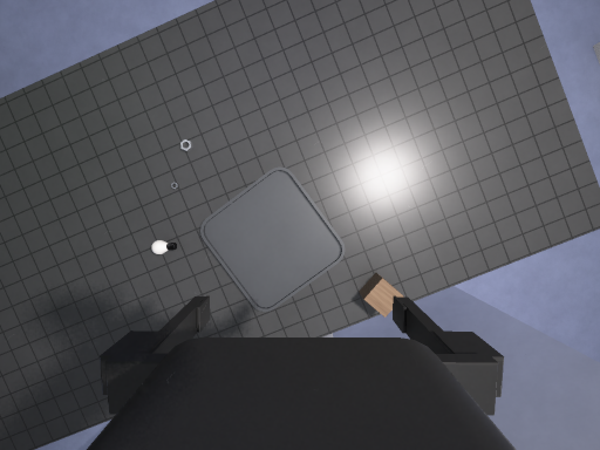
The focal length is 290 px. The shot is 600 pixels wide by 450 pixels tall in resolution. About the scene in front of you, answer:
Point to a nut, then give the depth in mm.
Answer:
(183, 145), 468 mm

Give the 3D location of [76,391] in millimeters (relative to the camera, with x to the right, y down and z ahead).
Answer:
(-381, 285, 501)

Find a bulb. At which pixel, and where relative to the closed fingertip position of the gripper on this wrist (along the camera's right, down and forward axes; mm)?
(163,246), offset (-216, -13, 297)

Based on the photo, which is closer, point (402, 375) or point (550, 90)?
point (402, 375)

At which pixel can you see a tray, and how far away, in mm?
(272, 239), 474 mm

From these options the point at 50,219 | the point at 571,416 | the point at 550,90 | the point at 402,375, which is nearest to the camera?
the point at 402,375

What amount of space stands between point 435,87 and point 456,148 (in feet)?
0.33

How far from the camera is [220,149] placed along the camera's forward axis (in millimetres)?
472

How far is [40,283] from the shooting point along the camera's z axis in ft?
1.61

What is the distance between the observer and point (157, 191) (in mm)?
478

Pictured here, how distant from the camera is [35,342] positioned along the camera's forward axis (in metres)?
0.50

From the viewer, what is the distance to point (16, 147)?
1.579 feet

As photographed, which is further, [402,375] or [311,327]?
[311,327]

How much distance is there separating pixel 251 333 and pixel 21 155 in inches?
18.82

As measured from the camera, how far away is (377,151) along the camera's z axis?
1.524 ft

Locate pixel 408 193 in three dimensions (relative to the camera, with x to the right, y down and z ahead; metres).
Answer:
(0.173, -0.049, 0.467)

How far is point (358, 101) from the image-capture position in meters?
0.46

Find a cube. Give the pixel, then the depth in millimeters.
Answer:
(379, 294), 434 millimeters

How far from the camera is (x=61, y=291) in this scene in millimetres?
492

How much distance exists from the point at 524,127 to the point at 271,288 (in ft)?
1.55

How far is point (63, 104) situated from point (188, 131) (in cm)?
20.8
